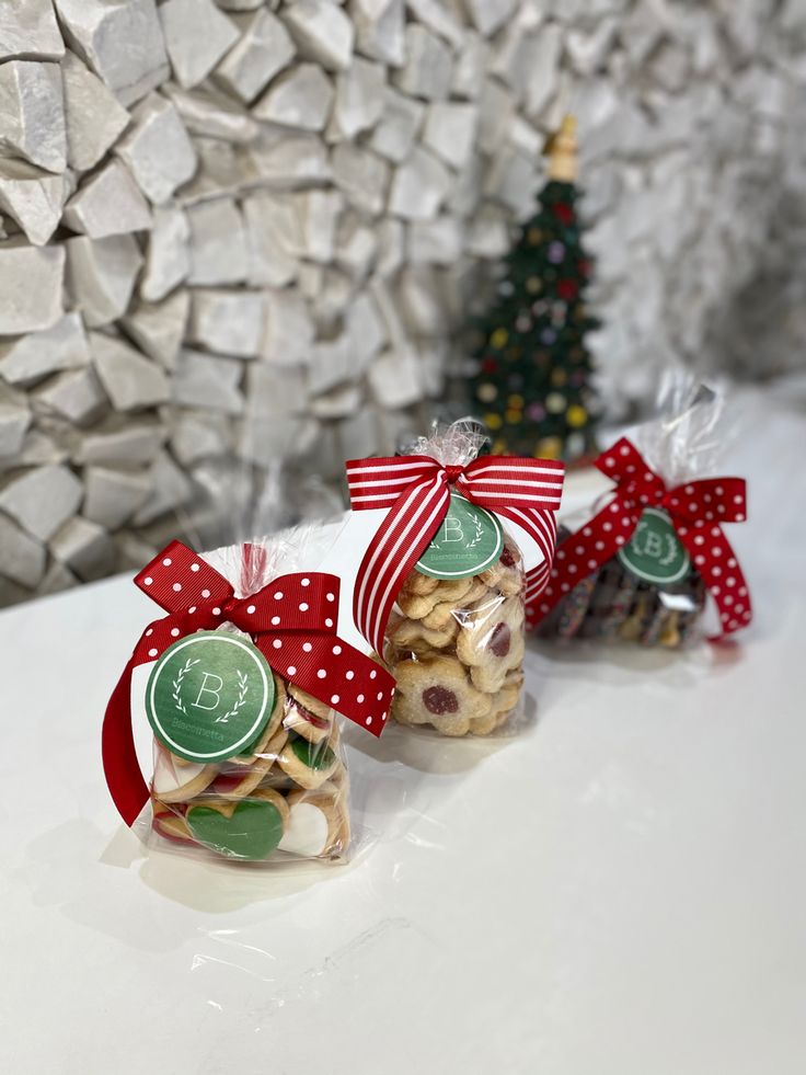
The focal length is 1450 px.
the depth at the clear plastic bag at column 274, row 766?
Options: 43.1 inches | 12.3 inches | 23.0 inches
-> 23.0 inches
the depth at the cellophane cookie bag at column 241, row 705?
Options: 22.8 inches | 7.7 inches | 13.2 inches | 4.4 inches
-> 22.8 inches
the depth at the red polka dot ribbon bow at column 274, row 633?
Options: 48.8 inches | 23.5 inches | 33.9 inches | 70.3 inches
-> 23.5 inches
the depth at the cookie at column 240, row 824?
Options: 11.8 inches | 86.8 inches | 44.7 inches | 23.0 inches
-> 23.0 inches
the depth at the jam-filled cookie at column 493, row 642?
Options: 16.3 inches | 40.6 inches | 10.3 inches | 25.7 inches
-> 25.7 inches
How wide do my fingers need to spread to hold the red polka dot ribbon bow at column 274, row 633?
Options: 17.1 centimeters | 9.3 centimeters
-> 9.3 centimeters
